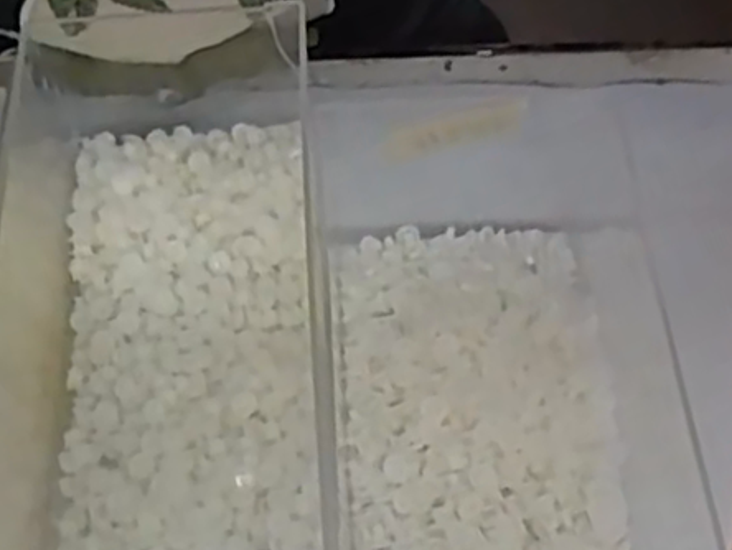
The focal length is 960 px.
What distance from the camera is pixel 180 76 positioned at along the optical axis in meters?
0.332

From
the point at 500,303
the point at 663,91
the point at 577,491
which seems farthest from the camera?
the point at 663,91

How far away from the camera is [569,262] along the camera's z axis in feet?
1.054

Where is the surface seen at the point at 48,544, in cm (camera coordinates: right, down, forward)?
(-9.0, 7.7, 27.2)

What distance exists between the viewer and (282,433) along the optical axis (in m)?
0.288

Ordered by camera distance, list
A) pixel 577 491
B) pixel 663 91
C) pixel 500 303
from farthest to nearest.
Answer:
pixel 663 91 > pixel 500 303 > pixel 577 491

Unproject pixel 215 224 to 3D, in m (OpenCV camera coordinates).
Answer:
(-0.051, -0.017, 0.323)

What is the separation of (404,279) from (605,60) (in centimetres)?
13.5

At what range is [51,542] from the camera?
0.275 m

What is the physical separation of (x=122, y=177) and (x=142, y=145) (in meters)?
0.014

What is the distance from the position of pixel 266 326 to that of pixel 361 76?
0.118 metres

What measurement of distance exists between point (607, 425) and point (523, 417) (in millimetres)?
26

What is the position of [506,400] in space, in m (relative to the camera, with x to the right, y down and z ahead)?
(0.041, 0.036, 0.278)

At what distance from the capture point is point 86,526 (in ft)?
0.924

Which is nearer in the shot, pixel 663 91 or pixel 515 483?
pixel 515 483

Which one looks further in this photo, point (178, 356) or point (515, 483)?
point (178, 356)

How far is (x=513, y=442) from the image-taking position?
27.5cm

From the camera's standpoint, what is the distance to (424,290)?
0.311 meters

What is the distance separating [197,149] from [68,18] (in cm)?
6.1

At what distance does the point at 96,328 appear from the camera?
0.309 m

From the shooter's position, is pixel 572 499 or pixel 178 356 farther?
pixel 178 356

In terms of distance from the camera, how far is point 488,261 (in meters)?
0.318

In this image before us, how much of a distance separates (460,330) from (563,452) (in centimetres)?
4.7
